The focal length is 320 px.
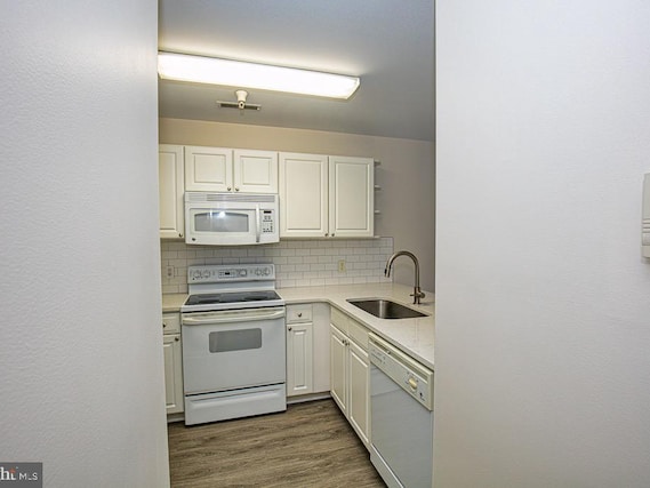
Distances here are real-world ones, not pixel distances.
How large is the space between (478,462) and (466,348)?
1.12ft

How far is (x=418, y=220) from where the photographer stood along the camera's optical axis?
3522 millimetres

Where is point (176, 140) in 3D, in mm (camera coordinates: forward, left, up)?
(2806, 1304, 914)

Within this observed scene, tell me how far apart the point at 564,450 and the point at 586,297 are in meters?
0.36

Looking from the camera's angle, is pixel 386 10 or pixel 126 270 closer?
pixel 126 270

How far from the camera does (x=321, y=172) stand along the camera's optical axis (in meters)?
2.86

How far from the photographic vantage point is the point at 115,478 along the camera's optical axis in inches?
25.6

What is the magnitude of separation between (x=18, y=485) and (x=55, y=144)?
414mm

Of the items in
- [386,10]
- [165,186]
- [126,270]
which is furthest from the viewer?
[165,186]

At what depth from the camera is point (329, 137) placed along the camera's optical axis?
10.4 ft

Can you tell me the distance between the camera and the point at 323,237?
2911 millimetres

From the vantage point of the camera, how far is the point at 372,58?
6.11 feet

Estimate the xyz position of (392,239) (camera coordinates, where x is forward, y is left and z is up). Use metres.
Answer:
(3.42, -0.73, 0.05)

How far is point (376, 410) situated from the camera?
1.79 m

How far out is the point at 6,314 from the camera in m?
0.34

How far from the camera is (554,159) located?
28.4 inches

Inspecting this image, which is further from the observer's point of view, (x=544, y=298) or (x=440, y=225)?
(x=440, y=225)

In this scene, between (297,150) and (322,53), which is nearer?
(322,53)

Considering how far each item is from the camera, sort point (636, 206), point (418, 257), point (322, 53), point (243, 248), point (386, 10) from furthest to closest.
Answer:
point (418, 257) → point (243, 248) → point (322, 53) → point (386, 10) → point (636, 206)

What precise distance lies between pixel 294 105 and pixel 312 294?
158 cm

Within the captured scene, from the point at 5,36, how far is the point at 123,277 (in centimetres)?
50

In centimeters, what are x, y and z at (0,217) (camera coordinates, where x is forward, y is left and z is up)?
(34, 34, 3)

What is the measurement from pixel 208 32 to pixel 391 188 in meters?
2.27
